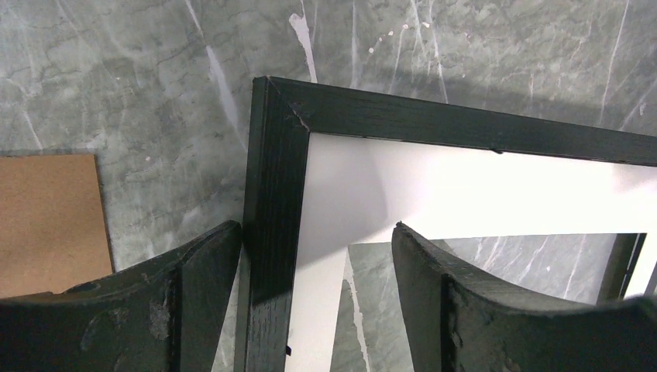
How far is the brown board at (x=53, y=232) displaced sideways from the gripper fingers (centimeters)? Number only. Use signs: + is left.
9.6
